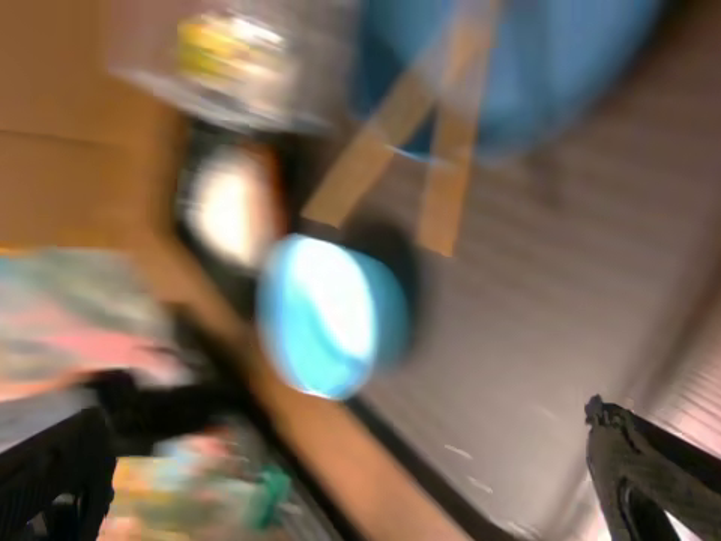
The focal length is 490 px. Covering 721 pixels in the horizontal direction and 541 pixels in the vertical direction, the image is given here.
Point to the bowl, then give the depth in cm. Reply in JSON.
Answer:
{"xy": [331, 316], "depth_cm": 42.9}

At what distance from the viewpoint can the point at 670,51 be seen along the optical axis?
232 millimetres

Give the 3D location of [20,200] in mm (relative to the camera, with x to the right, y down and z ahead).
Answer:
(-599, -123, 828)

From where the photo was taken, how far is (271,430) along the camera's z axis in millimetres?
503

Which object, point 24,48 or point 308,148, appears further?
point 24,48

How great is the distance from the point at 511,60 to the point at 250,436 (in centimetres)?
41.9

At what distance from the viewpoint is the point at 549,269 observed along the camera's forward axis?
0.28 m

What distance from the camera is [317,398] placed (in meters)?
0.46

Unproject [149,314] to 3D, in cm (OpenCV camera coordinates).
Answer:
(-48.9, 10.3, 110.9)

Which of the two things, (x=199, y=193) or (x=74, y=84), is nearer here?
(x=199, y=193)

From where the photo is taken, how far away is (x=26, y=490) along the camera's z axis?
6.8 centimetres

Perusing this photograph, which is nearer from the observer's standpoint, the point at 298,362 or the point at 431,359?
the point at 431,359

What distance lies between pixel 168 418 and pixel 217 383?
2.59 inches

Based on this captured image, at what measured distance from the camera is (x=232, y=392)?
54.1 cm

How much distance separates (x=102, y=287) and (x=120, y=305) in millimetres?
61

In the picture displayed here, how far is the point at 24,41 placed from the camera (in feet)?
2.44

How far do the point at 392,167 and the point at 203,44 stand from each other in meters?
0.29

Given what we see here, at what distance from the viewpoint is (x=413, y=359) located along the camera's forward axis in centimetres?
36.0
